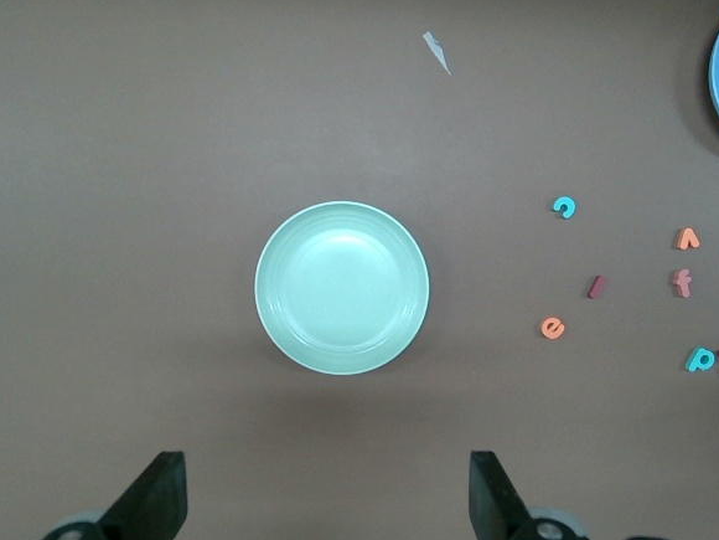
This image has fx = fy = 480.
Next, the distance between the surface at <144, 411> and the surface at <201, 411>.
[A] 7.0 centimeters
[B] 3.2 centimeters
-> A
Estimate how far from the lens the surface at <384, 494> is.
[A] 122.8 centimeters
[B] 58.8 centimeters
[C] 85.0 centimeters
-> B
Checking: how far is the surface at <435, 505> from my camera right now?
[A] 15.3 centimeters
[B] 30.0 centimeters
[C] 7.8 centimeters
[D] 59.0 centimeters
-> D
How far is the surface at <201, 411> from me, looking through this camera?
[A] 57.8 centimeters
[B] 264.6 centimeters
[C] 123.7 centimeters
-> A
how far away is the surface at <144, 410> from the camera in this shot
[A] 129.1 centimeters
[B] 86.4 centimeters
[C] 57.8 centimeters
-> C
How far away from the viewer does the surface at <453, 252> sit?
[A] 28.8 centimeters
[B] 56.7 centimeters
[C] 7.4 centimeters
[D] 14.6 centimeters
-> B
